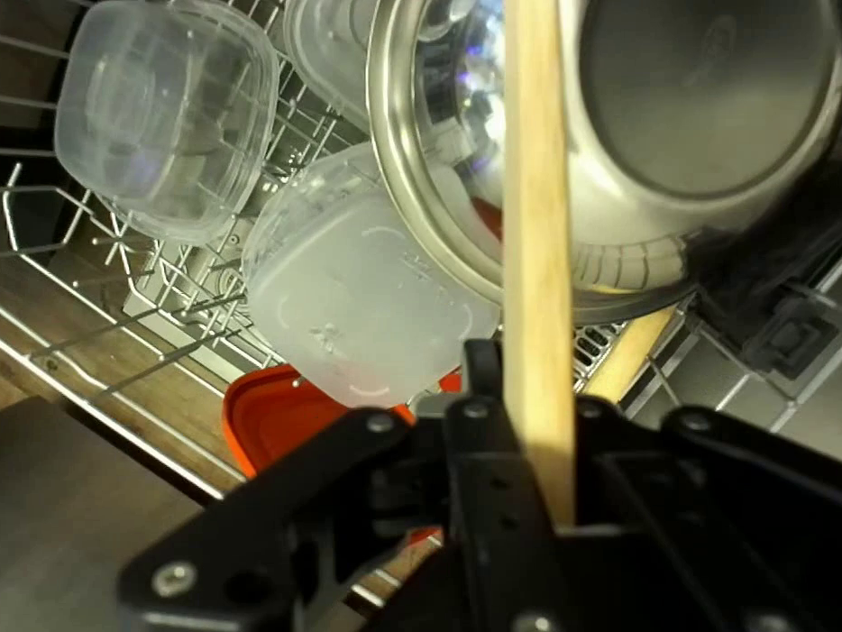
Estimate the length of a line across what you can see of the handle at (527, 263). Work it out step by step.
Physical size: about 1.3 cm
Edge pixels: (503, 264), (569, 263)
Size in pixels = sqrt((569 - 503)^2 + (264 - 263)^2) = 66 px
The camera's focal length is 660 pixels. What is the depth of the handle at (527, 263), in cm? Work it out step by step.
Distance from the camera = focal length * physical size / size in pixels = 660 * 1.3 / 66 = 13.0 cm
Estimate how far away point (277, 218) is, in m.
0.45
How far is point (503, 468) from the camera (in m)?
0.10
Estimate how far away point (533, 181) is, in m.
0.13
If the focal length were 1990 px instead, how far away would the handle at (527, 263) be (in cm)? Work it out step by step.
Distance from the camera = focal length * physical size / size in pixels = 1990 * 1.3 / 66 = 39.2 cm
